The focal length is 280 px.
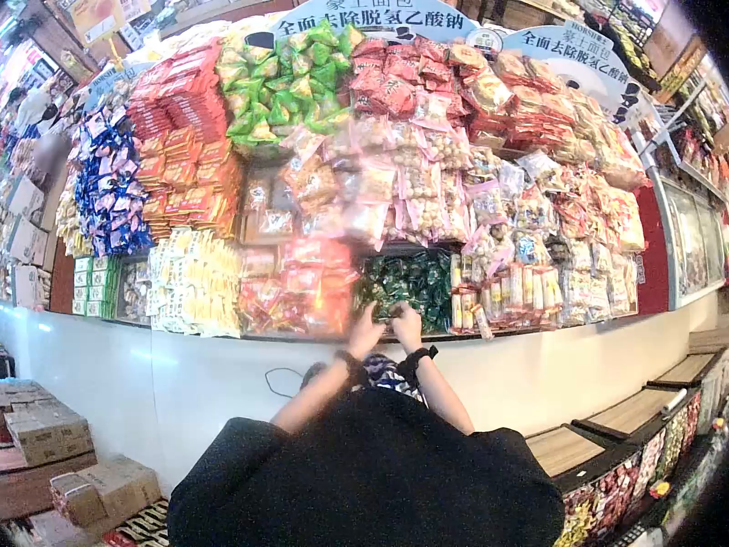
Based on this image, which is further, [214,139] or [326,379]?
[214,139]

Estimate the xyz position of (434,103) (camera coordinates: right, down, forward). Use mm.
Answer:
(171, -392, 549)

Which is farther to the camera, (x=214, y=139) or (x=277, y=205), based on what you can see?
(x=277, y=205)

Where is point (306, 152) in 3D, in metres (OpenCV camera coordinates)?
(-0.132, -0.285, 0.603)

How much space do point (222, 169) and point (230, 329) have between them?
1.407 ft

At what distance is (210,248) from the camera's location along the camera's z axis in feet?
2.14

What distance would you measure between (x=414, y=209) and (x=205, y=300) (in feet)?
1.81

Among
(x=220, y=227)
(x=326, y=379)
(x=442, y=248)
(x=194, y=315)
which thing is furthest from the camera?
(x=442, y=248)

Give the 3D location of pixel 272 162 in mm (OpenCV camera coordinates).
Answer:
(-259, -317, 724)

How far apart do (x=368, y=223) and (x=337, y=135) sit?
0.23m

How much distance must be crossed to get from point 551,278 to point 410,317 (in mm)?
422

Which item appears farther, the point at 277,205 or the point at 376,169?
the point at 277,205

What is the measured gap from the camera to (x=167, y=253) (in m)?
0.62

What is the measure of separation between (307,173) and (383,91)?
26.6cm

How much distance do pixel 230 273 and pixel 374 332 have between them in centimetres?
43.0

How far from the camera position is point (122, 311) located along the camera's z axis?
2.567 feet

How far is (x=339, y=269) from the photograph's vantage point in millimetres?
657

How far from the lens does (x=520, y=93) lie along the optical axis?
0.54m

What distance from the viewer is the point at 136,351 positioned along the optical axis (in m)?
1.49

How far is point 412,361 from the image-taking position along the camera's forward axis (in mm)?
592

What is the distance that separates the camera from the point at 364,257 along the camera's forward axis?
762 mm

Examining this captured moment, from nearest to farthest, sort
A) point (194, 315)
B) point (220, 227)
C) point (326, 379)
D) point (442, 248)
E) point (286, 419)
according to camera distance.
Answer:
point (286, 419) → point (326, 379) → point (194, 315) → point (220, 227) → point (442, 248)

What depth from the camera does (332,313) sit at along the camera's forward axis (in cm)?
66.2
